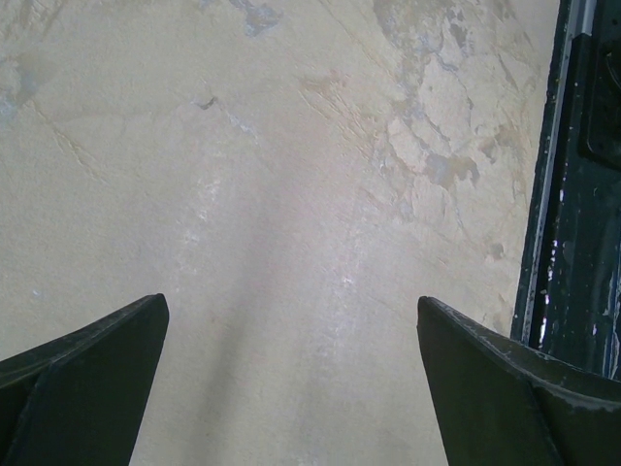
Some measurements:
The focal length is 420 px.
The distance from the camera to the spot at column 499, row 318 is 30 centimeters.
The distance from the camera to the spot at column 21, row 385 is 7 centimeters.
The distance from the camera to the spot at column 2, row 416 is 7 centimeters.
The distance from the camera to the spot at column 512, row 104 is 35 centimeters.
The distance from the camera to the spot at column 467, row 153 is 33 centimeters.
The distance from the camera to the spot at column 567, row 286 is 32 centimeters.
